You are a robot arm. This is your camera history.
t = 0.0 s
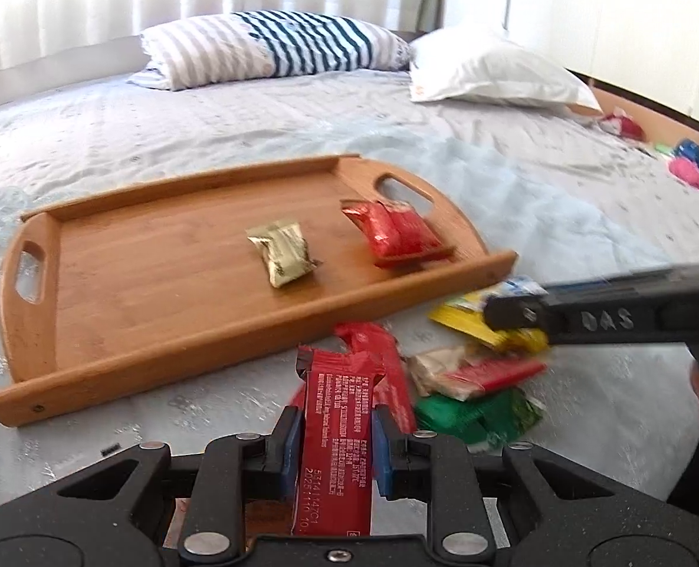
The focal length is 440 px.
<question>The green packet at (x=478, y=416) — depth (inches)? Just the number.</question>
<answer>7.9</answer>
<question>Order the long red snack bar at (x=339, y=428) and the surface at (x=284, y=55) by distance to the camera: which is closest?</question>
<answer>long red snack bar at (x=339, y=428)</answer>
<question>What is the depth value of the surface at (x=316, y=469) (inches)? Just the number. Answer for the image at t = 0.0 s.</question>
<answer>4.7</answer>
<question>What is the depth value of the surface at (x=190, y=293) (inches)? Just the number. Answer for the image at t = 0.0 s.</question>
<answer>11.4</answer>
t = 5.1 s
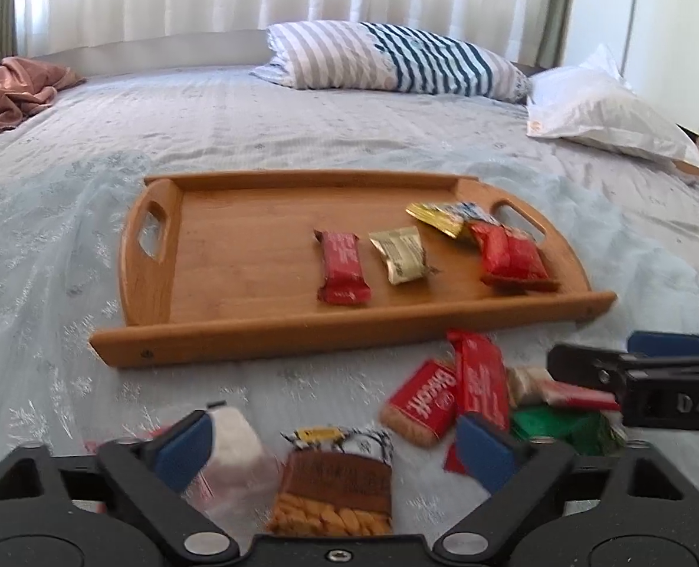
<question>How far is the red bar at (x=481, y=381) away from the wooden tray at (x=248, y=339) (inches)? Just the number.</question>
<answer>5.1</answer>
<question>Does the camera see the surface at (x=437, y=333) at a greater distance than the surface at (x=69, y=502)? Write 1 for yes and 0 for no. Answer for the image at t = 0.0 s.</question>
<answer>1</answer>
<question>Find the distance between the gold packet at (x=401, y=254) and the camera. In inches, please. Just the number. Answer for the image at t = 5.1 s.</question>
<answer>13.2</answer>
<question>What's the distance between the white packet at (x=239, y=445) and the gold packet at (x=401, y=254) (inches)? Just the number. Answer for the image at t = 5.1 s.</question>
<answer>7.9</answer>
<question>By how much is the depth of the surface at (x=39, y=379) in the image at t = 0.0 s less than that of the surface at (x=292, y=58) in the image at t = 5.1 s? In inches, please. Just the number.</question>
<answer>37.0</answer>
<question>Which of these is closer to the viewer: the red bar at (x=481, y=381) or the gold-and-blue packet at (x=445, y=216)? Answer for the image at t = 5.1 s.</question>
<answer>red bar</answer>
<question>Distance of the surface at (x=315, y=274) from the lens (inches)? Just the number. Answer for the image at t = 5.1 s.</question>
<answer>12.7</answer>
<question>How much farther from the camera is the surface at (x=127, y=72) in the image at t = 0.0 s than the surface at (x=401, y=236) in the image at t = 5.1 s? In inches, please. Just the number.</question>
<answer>39.3</answer>
